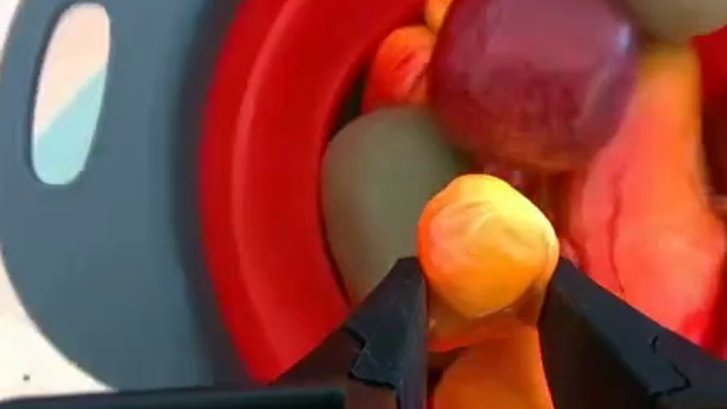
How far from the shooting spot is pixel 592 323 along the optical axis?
0.242 ft

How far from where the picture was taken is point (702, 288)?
128mm

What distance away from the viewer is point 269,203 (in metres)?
0.135

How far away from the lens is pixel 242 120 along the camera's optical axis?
12.8 cm

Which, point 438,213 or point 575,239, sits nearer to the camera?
point 438,213

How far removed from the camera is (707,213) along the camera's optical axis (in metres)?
0.130

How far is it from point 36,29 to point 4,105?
0.048ft

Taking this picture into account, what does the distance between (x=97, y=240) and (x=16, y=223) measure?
0.55 inches

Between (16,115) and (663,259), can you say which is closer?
(16,115)

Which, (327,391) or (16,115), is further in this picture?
(16,115)

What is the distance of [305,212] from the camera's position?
0.143 m

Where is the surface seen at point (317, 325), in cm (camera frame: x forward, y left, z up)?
(13.3, 1.0, -2.8)

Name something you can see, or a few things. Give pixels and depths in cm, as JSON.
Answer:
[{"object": "dark red fruit", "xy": [533, 65], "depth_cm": 10.1}, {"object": "small orange fruit", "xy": [484, 244], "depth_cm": 9.7}, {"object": "red bowl", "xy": [271, 144], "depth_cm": 13.7}, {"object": "olive fruit", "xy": [376, 185], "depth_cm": 13.6}]

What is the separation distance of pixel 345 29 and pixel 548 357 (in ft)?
0.326

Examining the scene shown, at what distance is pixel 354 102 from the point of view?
163mm

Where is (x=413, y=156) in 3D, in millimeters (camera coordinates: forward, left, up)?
(134, -13, 12)

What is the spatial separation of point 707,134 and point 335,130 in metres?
0.102

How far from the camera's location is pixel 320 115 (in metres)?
0.152
